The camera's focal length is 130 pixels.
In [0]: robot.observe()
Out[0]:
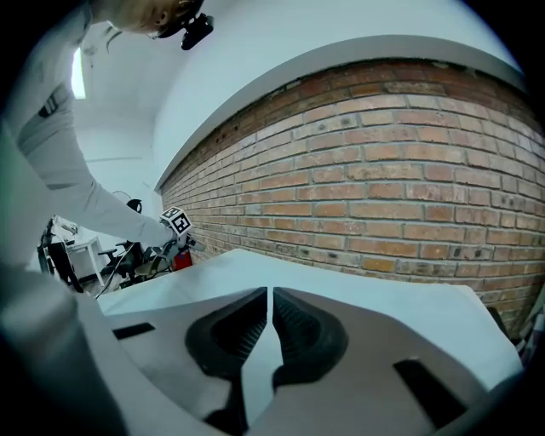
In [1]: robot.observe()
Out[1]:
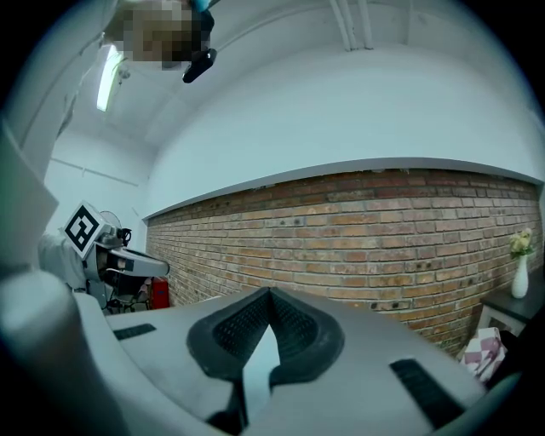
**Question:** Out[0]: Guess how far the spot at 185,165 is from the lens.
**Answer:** 1084 mm.

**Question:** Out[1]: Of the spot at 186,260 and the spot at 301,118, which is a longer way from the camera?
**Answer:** The spot at 186,260.

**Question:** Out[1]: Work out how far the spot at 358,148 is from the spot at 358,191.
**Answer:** 201 mm.

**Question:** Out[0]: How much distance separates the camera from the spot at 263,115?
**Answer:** 493 mm.

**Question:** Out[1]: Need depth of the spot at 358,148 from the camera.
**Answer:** 450 mm.

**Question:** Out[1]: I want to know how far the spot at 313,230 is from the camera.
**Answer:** 628 mm.

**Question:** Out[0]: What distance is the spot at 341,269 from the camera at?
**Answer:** 428 mm.

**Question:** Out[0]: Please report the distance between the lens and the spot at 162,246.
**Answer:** 330 mm.

